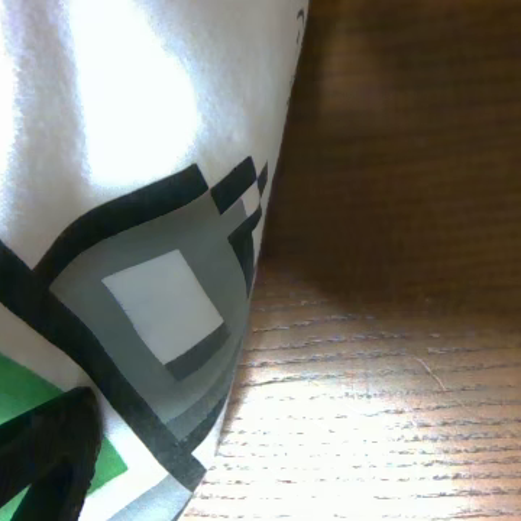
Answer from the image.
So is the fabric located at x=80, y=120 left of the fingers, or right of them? left
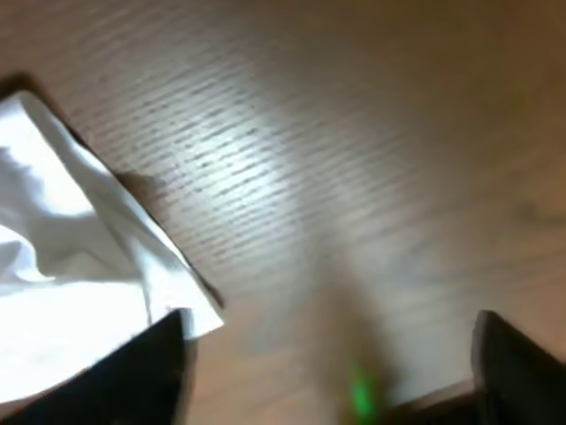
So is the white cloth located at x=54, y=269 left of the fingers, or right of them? left
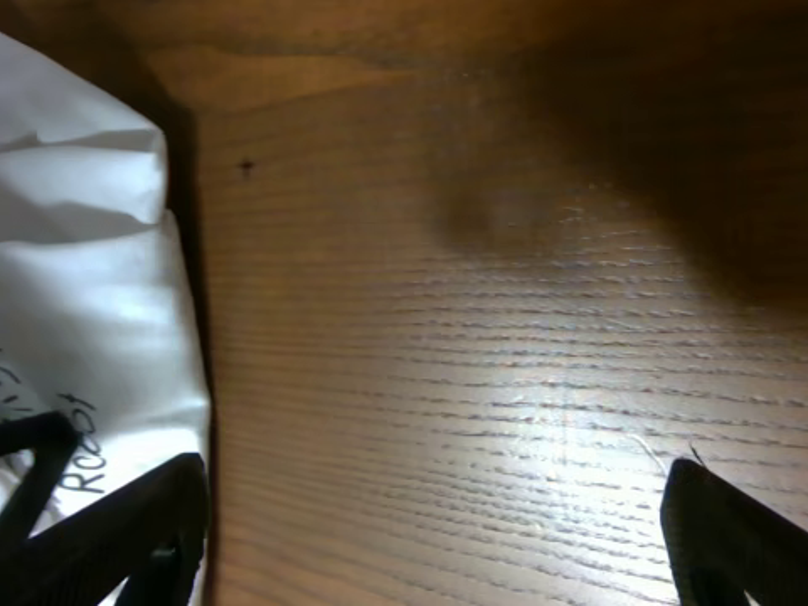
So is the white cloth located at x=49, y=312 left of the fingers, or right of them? left
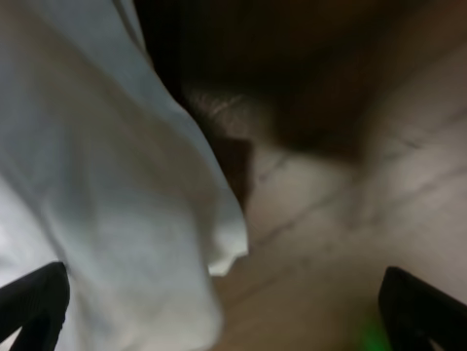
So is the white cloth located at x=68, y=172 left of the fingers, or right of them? left
